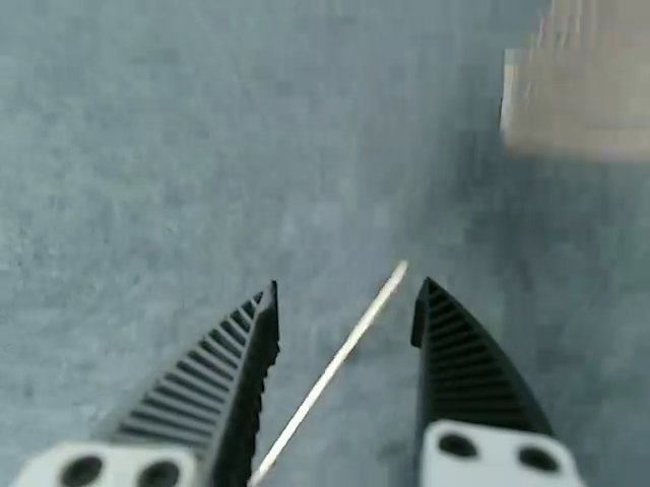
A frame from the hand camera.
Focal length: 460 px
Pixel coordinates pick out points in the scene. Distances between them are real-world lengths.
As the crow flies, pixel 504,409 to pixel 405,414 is 21 centimetres.
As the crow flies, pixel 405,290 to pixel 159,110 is 21 centimetres.
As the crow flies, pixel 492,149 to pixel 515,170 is 2 centimetres.
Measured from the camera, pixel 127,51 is 33 centimetres away.
